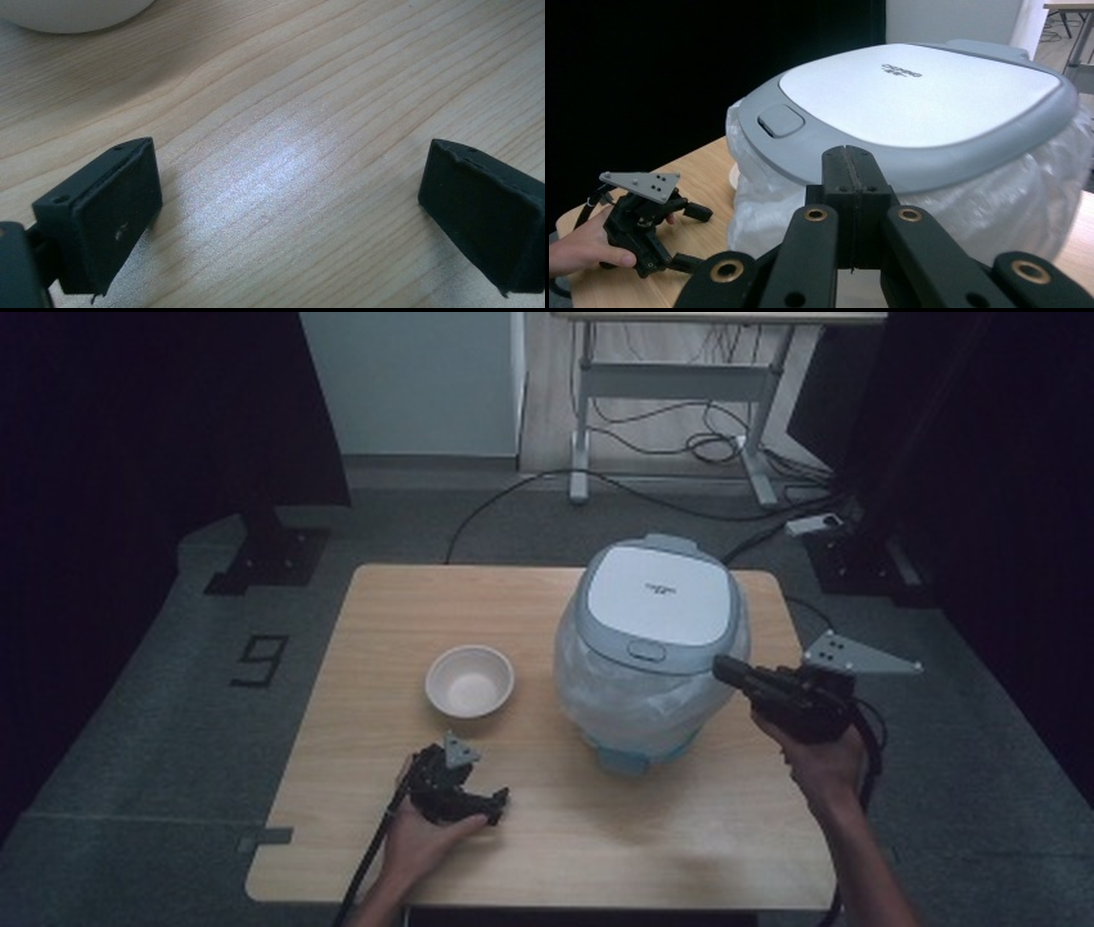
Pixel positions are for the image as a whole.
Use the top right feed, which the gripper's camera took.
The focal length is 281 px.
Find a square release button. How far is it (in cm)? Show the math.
Position in the image: (780, 119)
Endpoints: (765, 130), (793, 112)
Span in the image = √((793 − 765)² + (130 − 112)²) = 33 px
Real span ≈ 2.1 cm
Distance from the camera = focal length × real span ÷ span in the image = 281 × 2.1 ÷ 33 = 17.9 cm
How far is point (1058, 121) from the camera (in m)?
0.143
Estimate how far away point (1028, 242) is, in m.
0.126
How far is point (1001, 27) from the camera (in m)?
1.417
